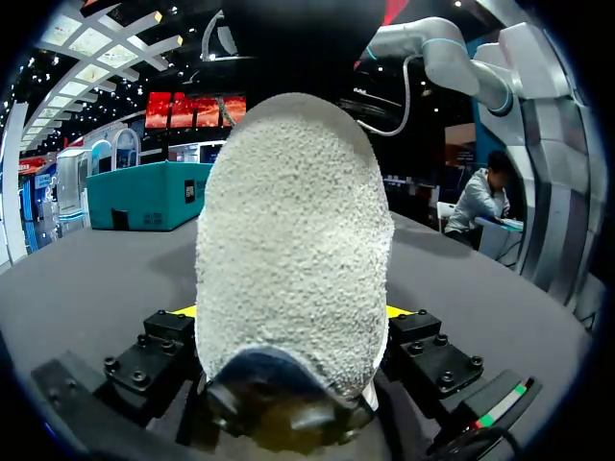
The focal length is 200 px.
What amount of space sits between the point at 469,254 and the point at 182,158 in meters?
6.16

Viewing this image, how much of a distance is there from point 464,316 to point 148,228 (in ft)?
1.73

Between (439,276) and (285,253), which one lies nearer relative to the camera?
(285,253)

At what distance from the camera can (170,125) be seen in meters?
4.22

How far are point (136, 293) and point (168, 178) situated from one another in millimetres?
262

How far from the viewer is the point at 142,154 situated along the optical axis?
427.5 cm

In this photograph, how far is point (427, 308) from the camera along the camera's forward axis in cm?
15.4

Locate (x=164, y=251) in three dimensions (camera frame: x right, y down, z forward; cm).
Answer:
(-20.7, 3.2, 25.9)

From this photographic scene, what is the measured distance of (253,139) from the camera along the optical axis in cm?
6.3

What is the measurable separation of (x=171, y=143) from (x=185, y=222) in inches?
226.04

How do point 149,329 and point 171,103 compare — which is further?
point 171,103

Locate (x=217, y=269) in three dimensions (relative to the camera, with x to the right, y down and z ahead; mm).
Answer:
(-25, 12, 57)

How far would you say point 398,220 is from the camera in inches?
20.55

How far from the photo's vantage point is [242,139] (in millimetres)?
64

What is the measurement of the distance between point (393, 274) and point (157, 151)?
6.33 m

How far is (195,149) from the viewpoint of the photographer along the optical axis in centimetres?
480.5

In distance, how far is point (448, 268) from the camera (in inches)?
9.20

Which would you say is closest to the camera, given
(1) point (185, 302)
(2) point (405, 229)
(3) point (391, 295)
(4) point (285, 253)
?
(4) point (285, 253)

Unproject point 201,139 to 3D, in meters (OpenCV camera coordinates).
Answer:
(-2.715, -2.464, 4.695)

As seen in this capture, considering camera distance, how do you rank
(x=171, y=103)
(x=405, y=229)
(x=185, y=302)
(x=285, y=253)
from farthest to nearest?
(x=171, y=103) > (x=405, y=229) > (x=185, y=302) > (x=285, y=253)

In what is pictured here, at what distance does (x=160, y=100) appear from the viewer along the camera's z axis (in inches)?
149.40

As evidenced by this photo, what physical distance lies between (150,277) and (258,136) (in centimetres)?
21.9

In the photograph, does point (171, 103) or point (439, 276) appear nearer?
point (439, 276)
